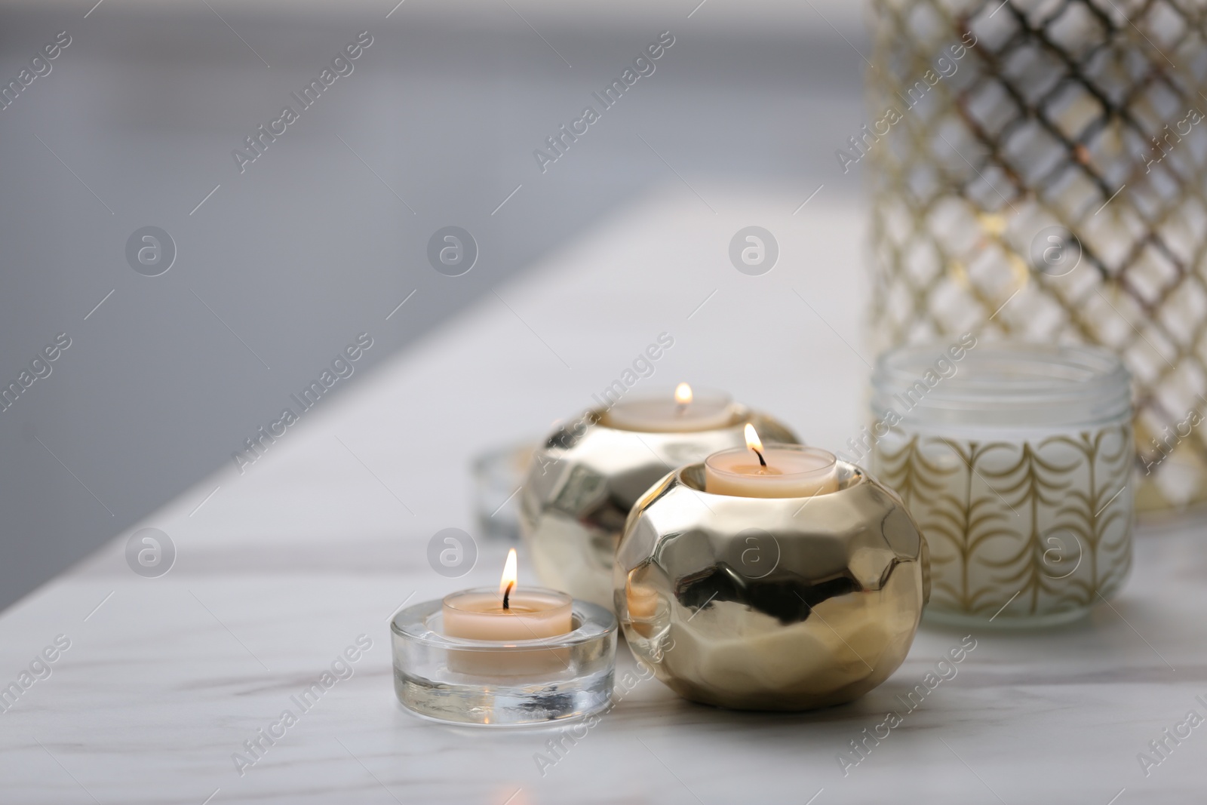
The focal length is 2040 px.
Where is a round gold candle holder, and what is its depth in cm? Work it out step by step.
Pixel: (770, 591)
Opposite edges: (615, 589), (927, 591)
Span in the image = sqrt((927 - 615)^2 + (591 - 589)^2) = 312 px
Physical span: about 8.5 cm
Depth = focal length * physical span / span in the image = 2040 * 8.5 / 312 = 55.6 cm
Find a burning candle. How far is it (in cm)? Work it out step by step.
Pixel: (673, 413)
Opposite edges: (603, 416), (735, 410)
Span in the image = sqrt((735 - 603)^2 + (416 - 410)^2) = 132 px
Physical span: about 4.2 cm
Depth = focal length * physical span / span in the image = 2040 * 4.2 / 132 = 64.9 cm
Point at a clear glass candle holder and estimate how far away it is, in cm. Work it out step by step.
Pixel: (1009, 474)
Opposite edges: (951, 346), (1077, 617)
Span in the image = sqrt((1077 - 951)^2 + (617 - 346)^2) = 299 px
Physical span: about 9.1 cm
Depth = focal length * physical span / span in the image = 2040 * 9.1 / 299 = 62.1 cm
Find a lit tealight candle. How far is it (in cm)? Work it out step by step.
Pixel: (770, 471)
Opposite edges: (704, 470), (836, 471)
Span in the image = sqrt((836 - 704)^2 + (471 - 470)^2) = 132 px
Physical span: about 3.7 cm
Depth = focal length * physical span / span in the image = 2040 * 3.7 / 132 = 57.2 cm
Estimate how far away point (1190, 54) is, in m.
0.696
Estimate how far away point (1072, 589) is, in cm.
62.4
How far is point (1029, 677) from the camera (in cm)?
59.2
